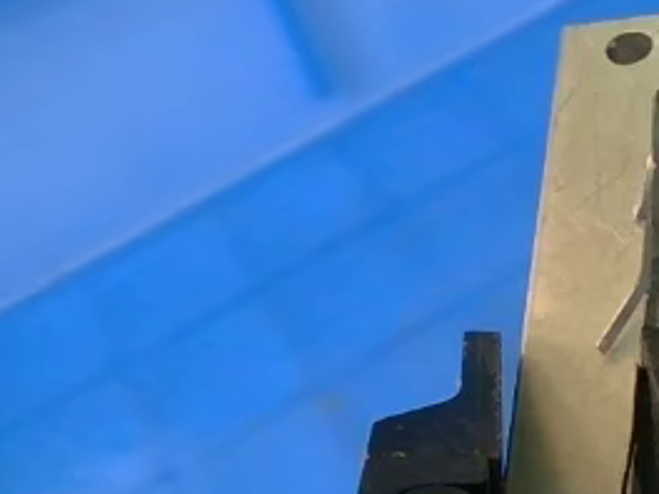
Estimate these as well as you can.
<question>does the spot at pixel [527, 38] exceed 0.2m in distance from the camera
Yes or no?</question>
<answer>yes</answer>
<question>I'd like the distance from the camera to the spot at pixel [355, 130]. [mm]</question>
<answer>328mm</answer>
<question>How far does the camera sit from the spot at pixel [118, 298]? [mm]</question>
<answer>317mm</answer>
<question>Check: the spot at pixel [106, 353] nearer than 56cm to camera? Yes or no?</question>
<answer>yes</answer>
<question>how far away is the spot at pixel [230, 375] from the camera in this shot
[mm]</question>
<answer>281mm</answer>
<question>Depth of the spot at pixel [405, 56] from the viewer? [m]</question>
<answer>0.329m</answer>
